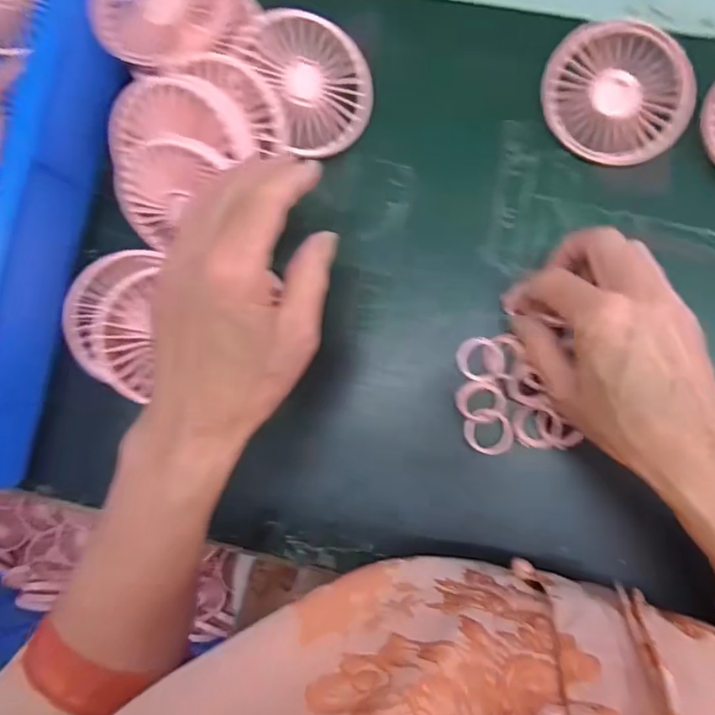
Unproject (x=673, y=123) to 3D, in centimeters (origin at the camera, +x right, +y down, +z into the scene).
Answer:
(20.2, -15.0, 33.5)

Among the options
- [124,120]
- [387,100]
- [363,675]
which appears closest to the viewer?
[363,675]

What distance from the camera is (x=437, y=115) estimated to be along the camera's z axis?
1.211 feet

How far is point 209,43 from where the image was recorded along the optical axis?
1.123ft

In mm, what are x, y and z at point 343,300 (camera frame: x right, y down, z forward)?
(-9, -38, 361)

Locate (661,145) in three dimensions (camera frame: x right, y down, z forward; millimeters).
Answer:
(195, -136, 337)

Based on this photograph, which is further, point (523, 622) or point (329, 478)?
point (329, 478)

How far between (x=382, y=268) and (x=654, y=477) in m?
0.201

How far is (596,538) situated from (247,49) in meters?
0.373

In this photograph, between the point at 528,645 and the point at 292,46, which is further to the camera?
the point at 292,46

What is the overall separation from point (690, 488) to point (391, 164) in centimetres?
26.4

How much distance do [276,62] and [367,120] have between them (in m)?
0.068

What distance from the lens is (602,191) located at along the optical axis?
0.345 m

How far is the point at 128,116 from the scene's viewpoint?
13.17 inches

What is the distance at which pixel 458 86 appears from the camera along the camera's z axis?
37.0 cm

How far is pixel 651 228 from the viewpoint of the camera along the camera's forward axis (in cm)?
34.3

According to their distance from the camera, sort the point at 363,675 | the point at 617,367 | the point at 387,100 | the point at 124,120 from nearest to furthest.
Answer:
1. the point at 363,675
2. the point at 617,367
3. the point at 124,120
4. the point at 387,100

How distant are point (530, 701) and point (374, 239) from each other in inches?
10.52

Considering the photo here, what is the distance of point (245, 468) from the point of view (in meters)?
0.361

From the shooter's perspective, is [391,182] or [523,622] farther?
[391,182]

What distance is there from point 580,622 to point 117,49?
0.411 m

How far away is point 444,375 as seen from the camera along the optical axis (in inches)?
14.22

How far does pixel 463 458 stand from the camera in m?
0.351
